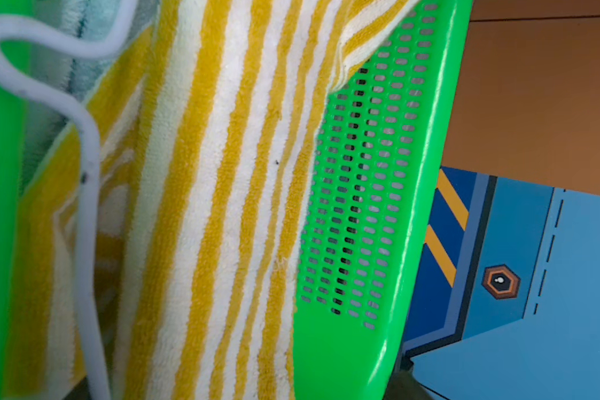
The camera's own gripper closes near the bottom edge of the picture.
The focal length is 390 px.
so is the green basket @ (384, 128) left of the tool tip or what no
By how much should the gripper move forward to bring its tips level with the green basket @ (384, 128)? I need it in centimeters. 18.9
